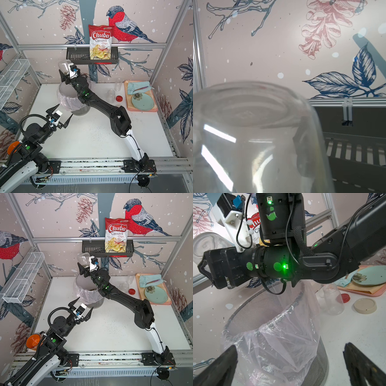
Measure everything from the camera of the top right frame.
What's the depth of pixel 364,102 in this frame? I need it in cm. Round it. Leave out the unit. 30
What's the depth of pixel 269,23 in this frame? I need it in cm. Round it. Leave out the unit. 41
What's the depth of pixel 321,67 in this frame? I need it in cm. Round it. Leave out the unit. 38
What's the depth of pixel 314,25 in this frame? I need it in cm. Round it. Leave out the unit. 38
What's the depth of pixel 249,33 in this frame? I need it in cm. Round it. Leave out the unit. 43
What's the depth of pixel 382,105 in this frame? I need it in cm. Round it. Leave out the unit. 29
